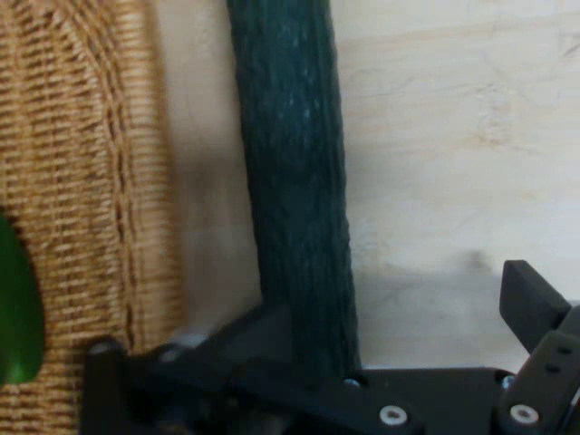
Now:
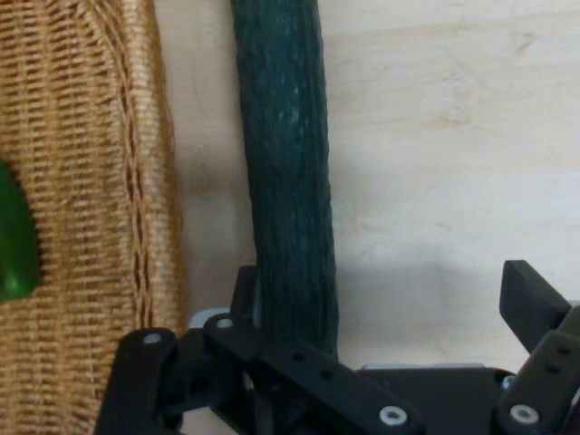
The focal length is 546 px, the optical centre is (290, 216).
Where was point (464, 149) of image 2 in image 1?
[504, 173]
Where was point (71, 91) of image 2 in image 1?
[47, 114]
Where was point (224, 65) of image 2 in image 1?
[221, 79]
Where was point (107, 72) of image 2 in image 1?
[90, 92]
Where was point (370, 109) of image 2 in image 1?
[392, 127]
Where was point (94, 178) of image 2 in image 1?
[77, 214]
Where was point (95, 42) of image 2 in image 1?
[75, 57]
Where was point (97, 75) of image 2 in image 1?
[79, 96]
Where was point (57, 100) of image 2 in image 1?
[31, 124]
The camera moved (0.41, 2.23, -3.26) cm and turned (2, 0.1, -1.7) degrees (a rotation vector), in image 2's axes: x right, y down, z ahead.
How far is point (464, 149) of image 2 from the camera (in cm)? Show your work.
In image 1: (504, 173)
Lens distortion: small
Without the rotation = (504, 173) rotated by (-2, -0.1, 1.7) degrees = (503, 198)
Shift in y = 198 - 149 = 49 px
Pixels from centre = 198 - 216 = -18 px
Depth = (focal length · move down - pixels from centre · move ahead) / shift = (546 · 2.23 - (-18) · (-3.26)) / 49 = (1217.58 - 58.68) / 49 = 1158.9 / 49 = 23.7 cm
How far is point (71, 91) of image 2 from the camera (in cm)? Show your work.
In image 1: (47, 114)
Lens distortion: small
Without the rotation = (47, 114) rotated by (-2, -0.1, 1.7) degrees = (50, 126)
Shift in y = 126 - 91 = 35 px
Pixels from centre = 126 - 216 = -90 px
Depth = (focal length · move down - pixels from centre · move ahead) / shift = (546 · 2.23 - (-90) · (-3.26)) / 35 = (1217.58 - 293.4) / 35 = 924.18 / 35 = 26.4 cm
